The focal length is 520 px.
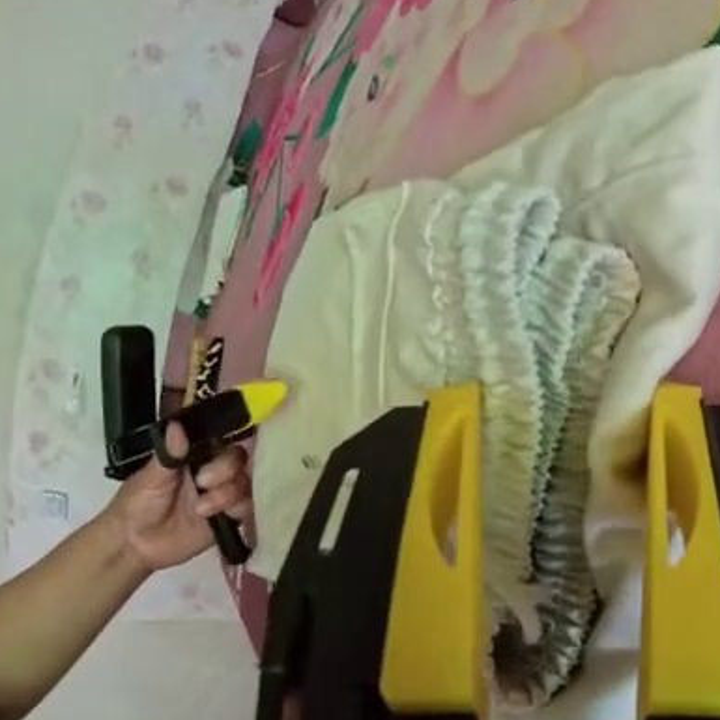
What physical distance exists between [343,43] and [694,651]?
1274mm

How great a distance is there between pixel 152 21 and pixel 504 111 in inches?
85.69

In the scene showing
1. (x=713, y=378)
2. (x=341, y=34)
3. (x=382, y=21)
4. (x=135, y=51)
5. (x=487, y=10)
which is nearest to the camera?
(x=713, y=378)

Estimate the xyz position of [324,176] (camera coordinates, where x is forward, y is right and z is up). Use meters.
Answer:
(0.812, -0.066, 0.279)

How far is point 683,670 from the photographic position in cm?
5.1

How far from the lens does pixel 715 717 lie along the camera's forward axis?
0.147 feet

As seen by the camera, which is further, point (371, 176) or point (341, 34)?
point (341, 34)

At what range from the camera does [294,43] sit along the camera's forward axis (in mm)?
2011

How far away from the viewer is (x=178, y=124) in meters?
1.99

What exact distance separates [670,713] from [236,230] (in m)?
1.93

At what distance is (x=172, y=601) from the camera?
2.07 metres

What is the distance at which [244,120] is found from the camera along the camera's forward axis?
201.4 centimetres

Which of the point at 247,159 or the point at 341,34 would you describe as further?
the point at 247,159

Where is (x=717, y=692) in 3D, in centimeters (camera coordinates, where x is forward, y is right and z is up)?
(4.6, 4.1, -4.2)

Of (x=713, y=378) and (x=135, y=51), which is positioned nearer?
(x=713, y=378)

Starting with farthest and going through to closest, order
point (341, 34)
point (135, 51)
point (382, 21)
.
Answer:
point (135, 51) > point (341, 34) > point (382, 21)

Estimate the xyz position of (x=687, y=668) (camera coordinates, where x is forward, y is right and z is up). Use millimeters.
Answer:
(51, 39, -40)

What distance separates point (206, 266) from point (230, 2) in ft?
3.55

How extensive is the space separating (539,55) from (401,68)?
1.121 feet

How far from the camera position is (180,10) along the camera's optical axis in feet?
6.28

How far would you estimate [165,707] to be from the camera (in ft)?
6.67

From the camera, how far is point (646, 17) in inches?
9.16

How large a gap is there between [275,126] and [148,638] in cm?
198.4
